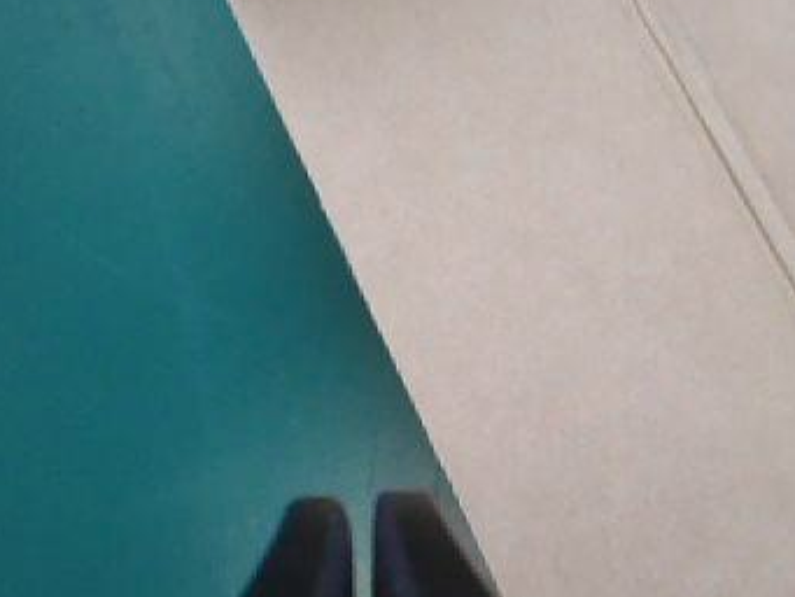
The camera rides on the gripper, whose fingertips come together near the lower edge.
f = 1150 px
The Euclidean distance from the gripper fingertips to the teal-green cover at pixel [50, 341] is 29cm.
